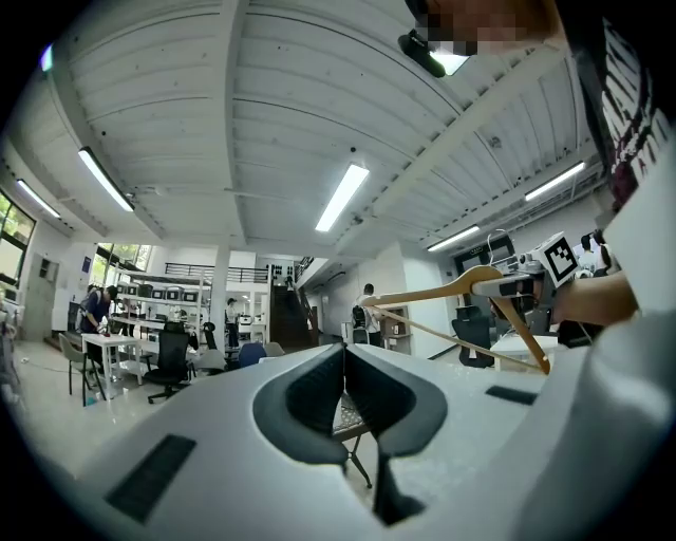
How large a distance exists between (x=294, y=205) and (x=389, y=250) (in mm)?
2510

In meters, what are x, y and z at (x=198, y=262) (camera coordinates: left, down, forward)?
(6.520, -0.280, 5.857)

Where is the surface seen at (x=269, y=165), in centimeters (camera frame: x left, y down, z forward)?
(81.6, -118.9, 155.8)

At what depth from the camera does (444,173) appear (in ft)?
5.789

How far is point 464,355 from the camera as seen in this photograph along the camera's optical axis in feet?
5.407

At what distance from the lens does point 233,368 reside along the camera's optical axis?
1991 mm

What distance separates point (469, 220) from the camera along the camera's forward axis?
2.700 meters

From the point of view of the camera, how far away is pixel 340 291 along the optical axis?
228.22 inches

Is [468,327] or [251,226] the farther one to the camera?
[251,226]

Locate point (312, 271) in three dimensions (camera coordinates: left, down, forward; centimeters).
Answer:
(91.6, 7.4, 500.9)

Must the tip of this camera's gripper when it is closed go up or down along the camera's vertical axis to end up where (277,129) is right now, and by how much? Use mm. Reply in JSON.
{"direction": "up", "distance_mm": 1370}

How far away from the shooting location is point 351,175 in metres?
1.373

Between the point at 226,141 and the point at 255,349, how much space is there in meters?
2.686

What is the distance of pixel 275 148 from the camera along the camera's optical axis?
1363mm

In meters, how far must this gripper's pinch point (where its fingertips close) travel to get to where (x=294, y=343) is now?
5.786

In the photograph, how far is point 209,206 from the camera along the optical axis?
2.012m

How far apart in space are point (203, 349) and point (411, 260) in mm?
4468

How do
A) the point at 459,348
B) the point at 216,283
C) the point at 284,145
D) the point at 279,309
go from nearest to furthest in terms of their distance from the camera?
1. the point at 284,145
2. the point at 216,283
3. the point at 459,348
4. the point at 279,309

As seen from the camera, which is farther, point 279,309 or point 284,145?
point 279,309

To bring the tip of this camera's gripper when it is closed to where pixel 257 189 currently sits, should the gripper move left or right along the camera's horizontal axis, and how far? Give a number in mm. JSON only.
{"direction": "left", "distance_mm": 1142}

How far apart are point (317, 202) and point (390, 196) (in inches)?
41.97

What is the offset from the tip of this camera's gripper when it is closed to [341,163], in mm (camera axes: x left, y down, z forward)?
(0, -1271, 1535)

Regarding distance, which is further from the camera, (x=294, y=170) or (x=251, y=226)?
(x=251, y=226)

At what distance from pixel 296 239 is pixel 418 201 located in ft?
8.289

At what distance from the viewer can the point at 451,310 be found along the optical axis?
3.810m

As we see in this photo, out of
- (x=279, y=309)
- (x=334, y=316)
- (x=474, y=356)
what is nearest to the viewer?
(x=474, y=356)

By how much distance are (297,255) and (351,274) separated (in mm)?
2261
